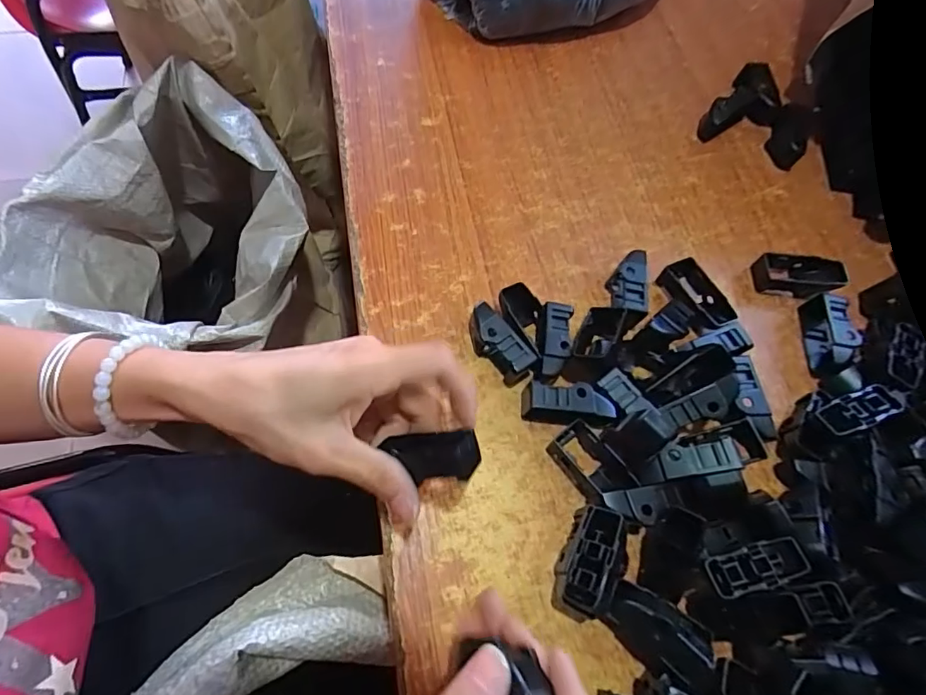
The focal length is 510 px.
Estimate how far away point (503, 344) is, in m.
0.304
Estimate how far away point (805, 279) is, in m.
0.336
